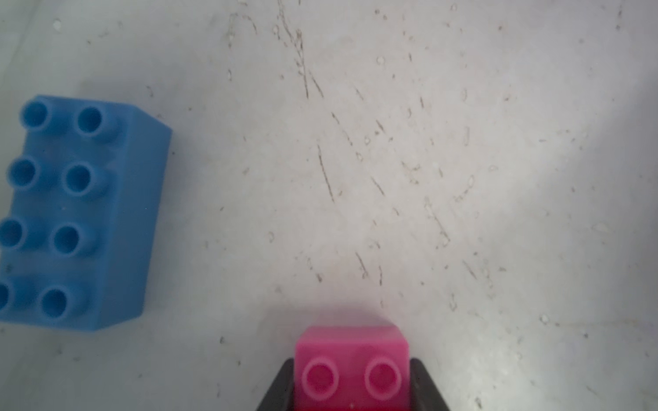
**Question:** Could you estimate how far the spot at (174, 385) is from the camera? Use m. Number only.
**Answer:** 0.104

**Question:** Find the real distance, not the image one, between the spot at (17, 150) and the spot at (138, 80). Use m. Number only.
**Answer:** 0.050

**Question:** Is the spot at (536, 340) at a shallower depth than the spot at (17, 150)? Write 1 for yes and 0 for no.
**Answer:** 1

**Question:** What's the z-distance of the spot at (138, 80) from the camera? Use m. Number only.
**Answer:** 0.117

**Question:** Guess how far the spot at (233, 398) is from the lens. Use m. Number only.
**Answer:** 0.101

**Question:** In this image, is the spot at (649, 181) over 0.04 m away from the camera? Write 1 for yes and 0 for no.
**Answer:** 1

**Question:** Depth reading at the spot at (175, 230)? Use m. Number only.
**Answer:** 0.109

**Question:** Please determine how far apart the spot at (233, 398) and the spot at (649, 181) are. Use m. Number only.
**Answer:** 0.158

